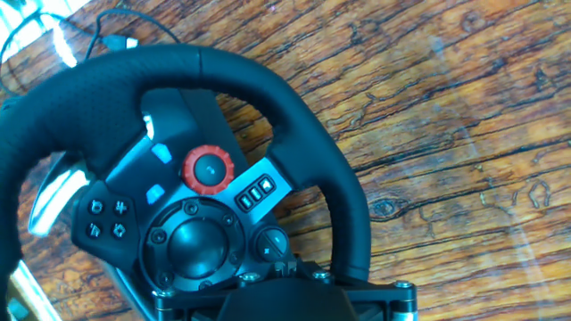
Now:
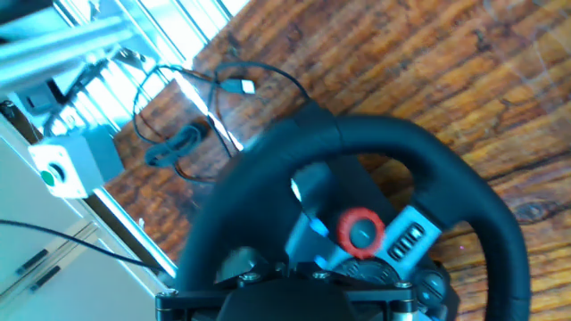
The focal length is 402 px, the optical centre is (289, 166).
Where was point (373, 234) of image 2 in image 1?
[221, 173]
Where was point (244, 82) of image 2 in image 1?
[129, 40]
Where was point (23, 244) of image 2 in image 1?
out of view
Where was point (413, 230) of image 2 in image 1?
[264, 182]
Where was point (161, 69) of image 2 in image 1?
[41, 15]
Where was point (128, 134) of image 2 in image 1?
out of view
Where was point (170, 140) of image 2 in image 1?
hidden
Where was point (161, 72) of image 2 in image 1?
[40, 19]
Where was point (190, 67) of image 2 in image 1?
[74, 17]
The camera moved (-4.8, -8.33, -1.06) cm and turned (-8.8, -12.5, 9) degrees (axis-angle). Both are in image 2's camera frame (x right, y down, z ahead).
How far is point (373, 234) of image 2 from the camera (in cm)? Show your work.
In image 1: (221, 173)
Lens distortion: small
With the camera's turn undone = (221, 173) rotated by (8.8, 12.5, -9) degrees = (306, 115)
Parallax in y = 115 − 234 = -119 px
Pixels from centre = 115 − 166 = -51 px
Depth = (focal length × move down − pixels from centre × move ahead) ÷ parallax = (402 × (-8.33) − (-51) × (-1.06)) ÷ (-119) = (-3348.66 − 54.06) ÷ (-119) = -3402.72 ÷ (-119) = 28.6 cm
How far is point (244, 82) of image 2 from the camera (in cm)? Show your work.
In image 1: (129, 40)
Lens distortion: small
With the camera's turn undone = (129, 40) rotated by (8.8, 12.5, -9) degrees = (196, 0)
Parallax in y = 0 − 82 = -82 px
Pixels from centre = 0 − 166 = -166 px
Depth = (focal length × move down − pixels from centre × move ahead) ÷ parallax = (402 × (-8.33) − (-166) × (-1.06)) ÷ (-82) = (-3348.66 − 175.96) ÷ (-82) = -3524.62 ÷ (-82) = 43.0 cm
